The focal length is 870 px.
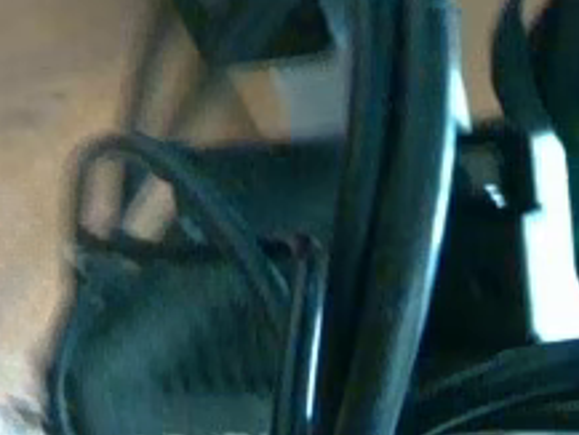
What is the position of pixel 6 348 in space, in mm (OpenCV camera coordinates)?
(-132, 61, 414)

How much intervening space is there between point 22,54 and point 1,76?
0.125ft

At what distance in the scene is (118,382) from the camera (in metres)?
0.16

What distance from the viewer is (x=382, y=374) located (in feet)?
0.25

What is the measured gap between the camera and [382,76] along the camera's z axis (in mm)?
79

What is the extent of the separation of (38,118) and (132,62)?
185 mm

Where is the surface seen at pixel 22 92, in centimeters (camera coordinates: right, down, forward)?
(-15.8, -7.5, 52.1)

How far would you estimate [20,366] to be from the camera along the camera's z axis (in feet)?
1.37

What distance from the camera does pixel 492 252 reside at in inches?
7.52

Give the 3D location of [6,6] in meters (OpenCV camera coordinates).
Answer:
(-0.176, -0.132, 0.546)

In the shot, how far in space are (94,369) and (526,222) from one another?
0.10m

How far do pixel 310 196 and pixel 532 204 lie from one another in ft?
0.17

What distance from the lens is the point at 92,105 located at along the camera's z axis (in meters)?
0.60

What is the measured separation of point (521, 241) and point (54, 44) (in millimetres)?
465

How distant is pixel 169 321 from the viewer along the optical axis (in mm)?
160

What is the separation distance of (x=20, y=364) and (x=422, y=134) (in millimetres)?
375

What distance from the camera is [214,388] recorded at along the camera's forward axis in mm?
161

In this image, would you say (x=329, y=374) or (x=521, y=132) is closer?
(x=329, y=374)

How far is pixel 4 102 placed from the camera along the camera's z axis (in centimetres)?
49.7
